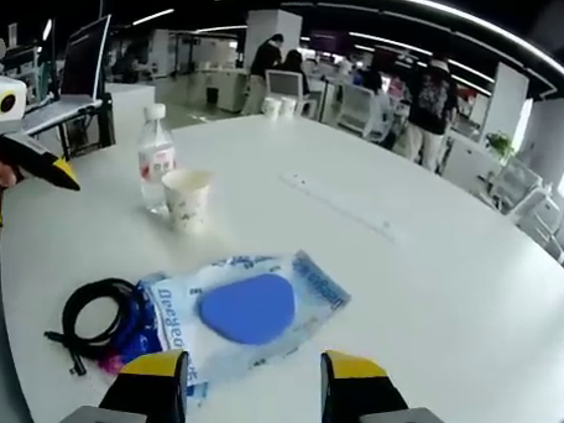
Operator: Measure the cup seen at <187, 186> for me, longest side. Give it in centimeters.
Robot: Maybe 9.2 cm.
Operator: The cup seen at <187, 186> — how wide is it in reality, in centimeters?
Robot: It measures about 5.7 cm.
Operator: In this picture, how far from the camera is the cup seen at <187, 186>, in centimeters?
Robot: 35.1 cm from the camera.
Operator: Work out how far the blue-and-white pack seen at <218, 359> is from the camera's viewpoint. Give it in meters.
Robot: The blue-and-white pack seen at <218, 359> sits about 0.226 m away.
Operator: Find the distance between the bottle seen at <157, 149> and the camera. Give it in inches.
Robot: 13.7 in or so.
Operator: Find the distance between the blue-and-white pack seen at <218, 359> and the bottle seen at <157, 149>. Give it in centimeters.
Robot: ~29.2 cm
